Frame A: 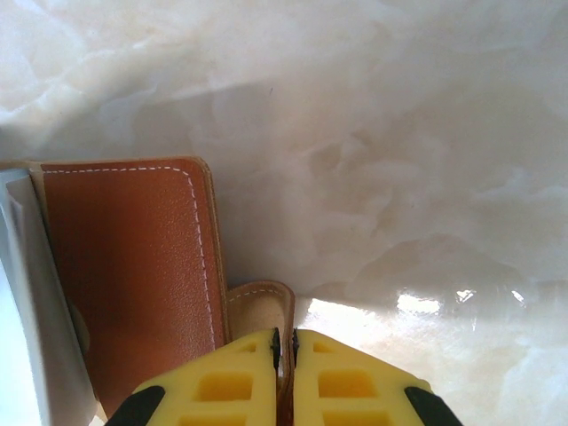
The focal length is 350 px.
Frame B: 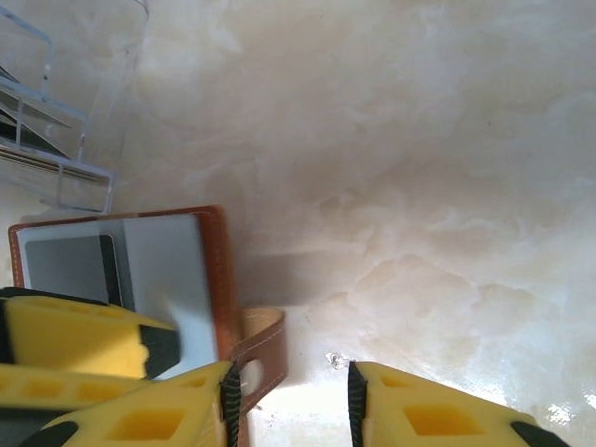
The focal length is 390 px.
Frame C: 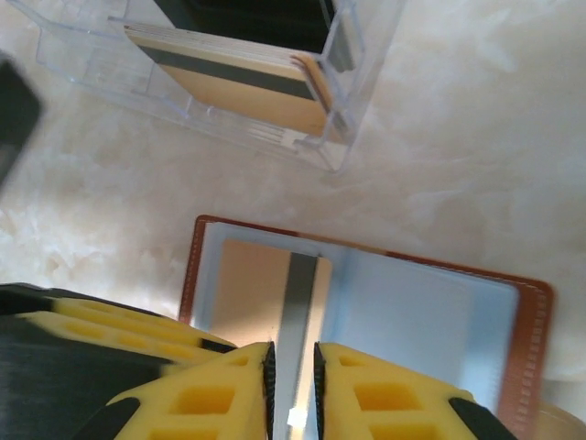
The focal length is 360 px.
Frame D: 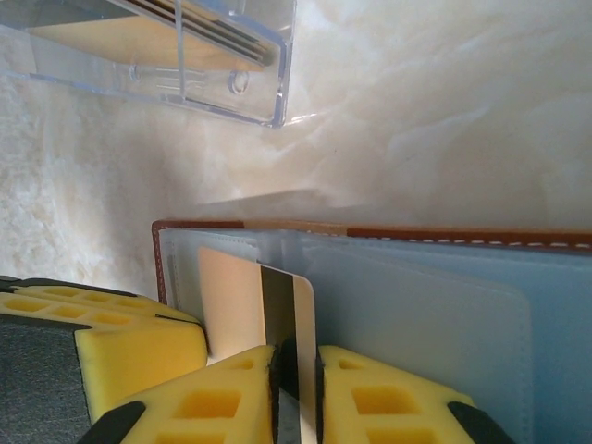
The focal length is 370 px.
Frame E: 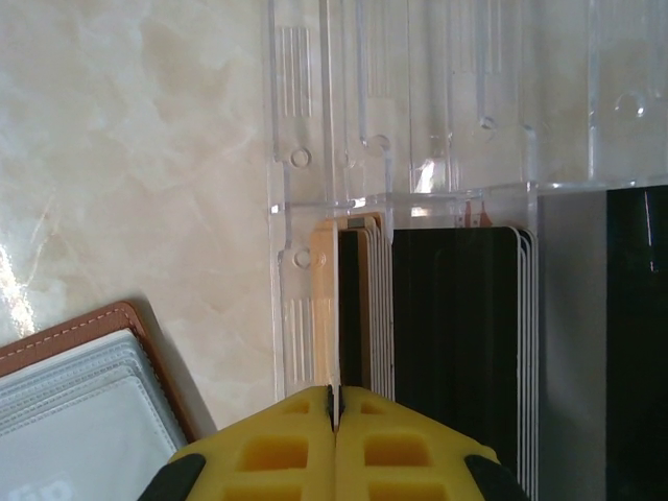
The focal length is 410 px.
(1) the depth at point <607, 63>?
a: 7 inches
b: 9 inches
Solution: a
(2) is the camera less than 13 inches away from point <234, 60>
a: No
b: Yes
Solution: b
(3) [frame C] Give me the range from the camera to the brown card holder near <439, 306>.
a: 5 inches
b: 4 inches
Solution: a
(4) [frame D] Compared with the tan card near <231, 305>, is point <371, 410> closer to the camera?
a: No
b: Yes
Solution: b
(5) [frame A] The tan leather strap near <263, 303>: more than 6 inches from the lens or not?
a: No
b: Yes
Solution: a
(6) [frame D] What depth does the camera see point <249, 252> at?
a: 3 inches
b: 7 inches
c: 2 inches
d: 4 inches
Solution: d
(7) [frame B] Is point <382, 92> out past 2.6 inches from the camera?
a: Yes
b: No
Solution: a
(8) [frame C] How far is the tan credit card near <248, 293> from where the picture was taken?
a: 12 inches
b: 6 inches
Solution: b
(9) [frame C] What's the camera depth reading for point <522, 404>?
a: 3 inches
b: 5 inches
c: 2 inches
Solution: b
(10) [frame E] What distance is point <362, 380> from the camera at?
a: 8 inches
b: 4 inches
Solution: b
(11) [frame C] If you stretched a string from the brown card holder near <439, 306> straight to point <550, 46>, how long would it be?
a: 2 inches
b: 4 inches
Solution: b
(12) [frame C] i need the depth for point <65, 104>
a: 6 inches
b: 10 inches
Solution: b
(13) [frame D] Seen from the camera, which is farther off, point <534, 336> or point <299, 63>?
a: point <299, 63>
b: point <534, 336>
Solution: a
